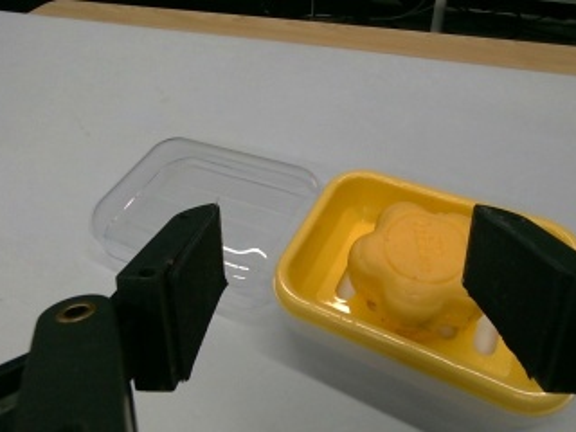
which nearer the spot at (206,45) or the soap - the soap
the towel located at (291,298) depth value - can't see any towel
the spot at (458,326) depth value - 16.7 cm
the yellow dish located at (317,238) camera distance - 20.5 cm
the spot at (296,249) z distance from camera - 19.0 cm
